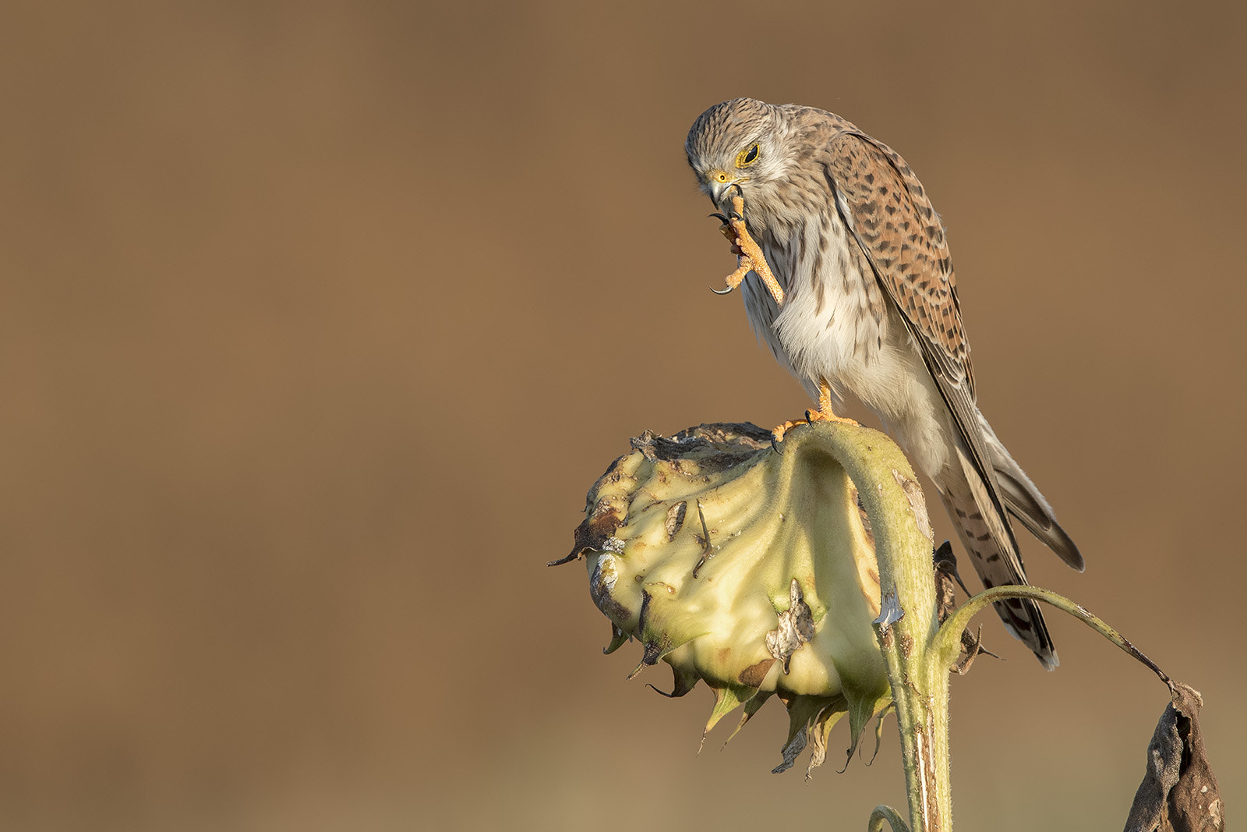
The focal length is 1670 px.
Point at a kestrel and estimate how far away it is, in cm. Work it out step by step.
Position in the image: (870, 313)
Edge pixels: (740, 99), (1054, 663)
Size in the image = √((1054 - 740)² + (663 - 99)²) = 646 px
Physical size ≈ 29.5 cm
Distance from the camera = focal length × physical size / size in the image = 1670 × 29.5 / 646 = 76.3 cm
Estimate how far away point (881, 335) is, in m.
0.771
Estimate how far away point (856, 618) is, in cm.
47.2
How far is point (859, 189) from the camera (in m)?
0.772
